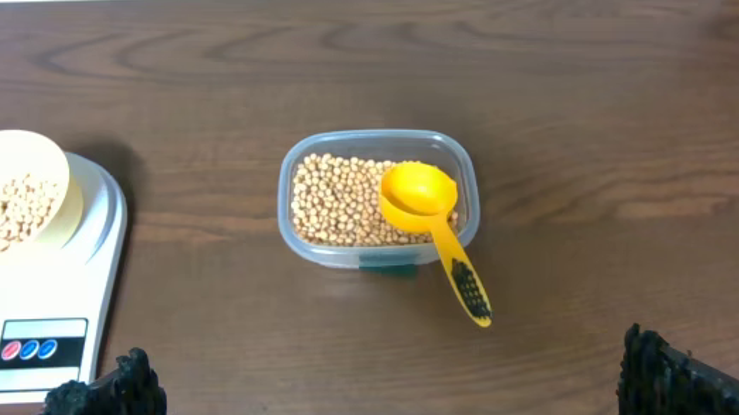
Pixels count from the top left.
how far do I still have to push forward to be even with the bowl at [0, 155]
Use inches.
Measured along the approach axis, the fingertips are short of the bowl at [0, 155] by 11.6 inches.

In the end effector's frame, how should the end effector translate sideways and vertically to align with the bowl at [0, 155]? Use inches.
In the gripper frame, pointing the fingers straight at the bowl at [0, 155] calls for a shift of 12.5 inches to the left and 1.4 inches down.

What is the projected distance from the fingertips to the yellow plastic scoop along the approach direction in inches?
For the fingertips to be even with the yellow plastic scoop, the arm must advance 11.1 inches.

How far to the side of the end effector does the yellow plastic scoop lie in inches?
Compared with the fingertips, the yellow plastic scoop sits off to the side by 1.2 inches to the right.

